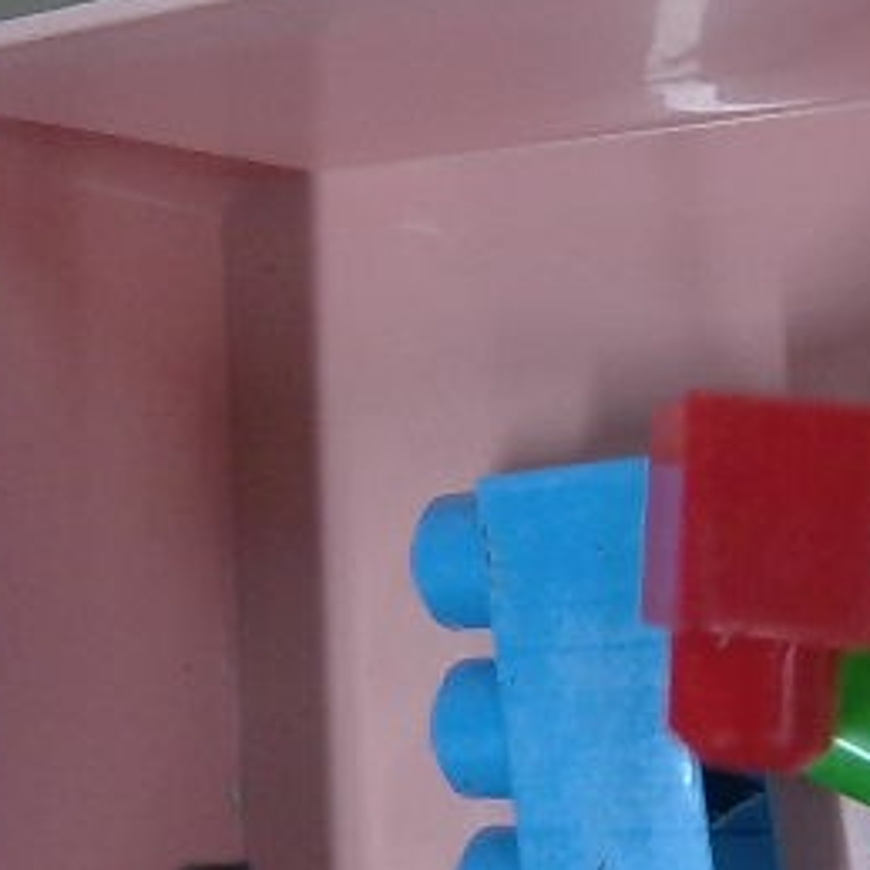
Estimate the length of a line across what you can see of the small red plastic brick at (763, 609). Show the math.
Actual size ≈ 5.7 cm
Opposite edges: (757, 771), (771, 402)
Apparent size = √((771 - 757)² + (771 - 402)²) = 369 px
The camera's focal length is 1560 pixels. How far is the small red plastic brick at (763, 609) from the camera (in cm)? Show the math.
Distance = focal length · actual size / apparent size = 1560 · 5.7 / 369 = 24.1 cm
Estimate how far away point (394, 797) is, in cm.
32.8
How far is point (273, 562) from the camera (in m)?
0.34
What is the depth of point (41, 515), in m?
0.30
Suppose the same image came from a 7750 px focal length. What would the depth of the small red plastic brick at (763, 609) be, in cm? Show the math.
Distance = focal length · actual size / apparent size = 7750 · 5.7 / 369 = 119.7 cm
